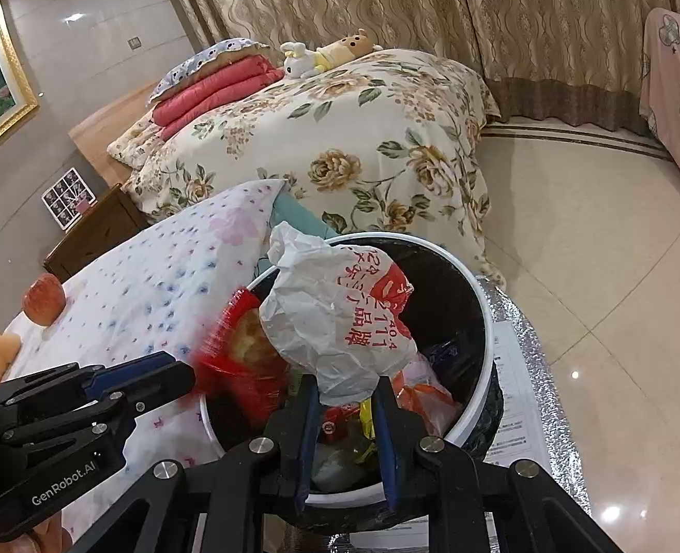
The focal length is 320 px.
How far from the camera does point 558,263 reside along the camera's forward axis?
0.71 metres

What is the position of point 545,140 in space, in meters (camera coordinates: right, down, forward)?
(0.973, -0.670, 1.190)

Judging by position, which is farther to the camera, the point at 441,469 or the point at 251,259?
the point at 251,259

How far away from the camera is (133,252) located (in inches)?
15.33

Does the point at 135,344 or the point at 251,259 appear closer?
the point at 135,344

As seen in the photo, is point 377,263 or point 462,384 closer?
point 377,263

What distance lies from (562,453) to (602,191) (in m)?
1.06

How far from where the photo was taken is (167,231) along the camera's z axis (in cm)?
38.2

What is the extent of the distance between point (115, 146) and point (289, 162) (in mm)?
1196

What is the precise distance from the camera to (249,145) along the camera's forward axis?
0.89 meters

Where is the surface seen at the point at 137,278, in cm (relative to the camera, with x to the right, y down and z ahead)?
(-23.8, -0.3, 32.2)

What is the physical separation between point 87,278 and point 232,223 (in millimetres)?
345

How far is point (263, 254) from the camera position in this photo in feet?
1.10

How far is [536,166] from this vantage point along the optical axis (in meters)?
1.06

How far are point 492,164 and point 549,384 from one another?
1.06m

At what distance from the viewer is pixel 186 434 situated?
167mm

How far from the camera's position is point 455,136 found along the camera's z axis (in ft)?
2.25

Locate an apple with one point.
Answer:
(44,299)

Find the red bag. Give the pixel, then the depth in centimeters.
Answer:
[237, 356], 18.8 centimeters
